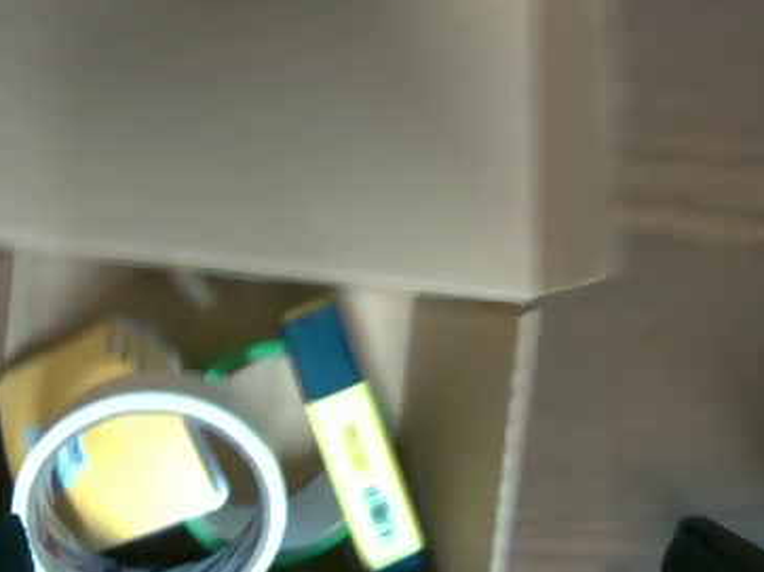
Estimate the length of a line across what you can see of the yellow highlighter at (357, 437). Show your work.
Real size ≈ 2.5 cm
Edges: (321, 451), (385, 428)
Size in the image = √((385 − 321)² + (451 − 428)²) = 68 px
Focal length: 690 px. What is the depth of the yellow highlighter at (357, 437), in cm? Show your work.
Distance = focal length × real size ÷ size in the image = 690 × 2.5 ÷ 68 = 25.4 cm
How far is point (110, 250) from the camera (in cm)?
19.9
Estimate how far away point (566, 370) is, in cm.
37.1
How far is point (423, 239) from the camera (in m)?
0.228
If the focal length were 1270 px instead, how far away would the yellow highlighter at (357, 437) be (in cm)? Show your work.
Distance = focal length × real size ÷ size in the image = 1270 × 2.5 ÷ 68 = 46.7 cm
